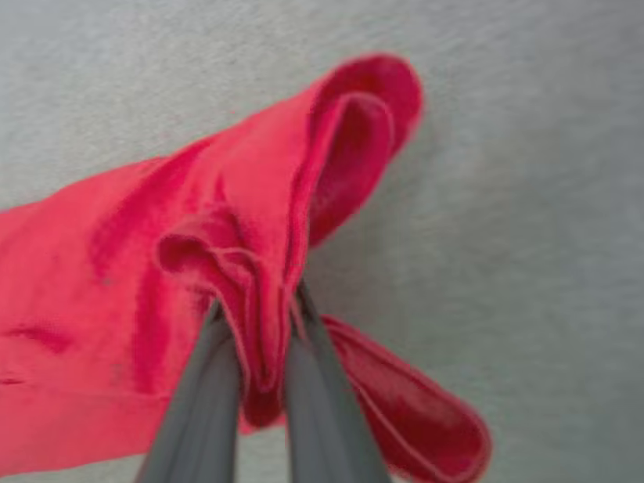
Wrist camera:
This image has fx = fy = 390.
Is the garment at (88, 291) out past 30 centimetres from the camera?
No
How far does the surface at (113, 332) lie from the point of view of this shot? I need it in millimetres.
160 millimetres
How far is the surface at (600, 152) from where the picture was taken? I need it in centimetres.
14.2 centimetres
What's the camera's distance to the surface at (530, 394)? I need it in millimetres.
143 millimetres
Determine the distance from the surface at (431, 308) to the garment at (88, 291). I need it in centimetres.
15.0 centimetres
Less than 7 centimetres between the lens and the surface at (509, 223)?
No
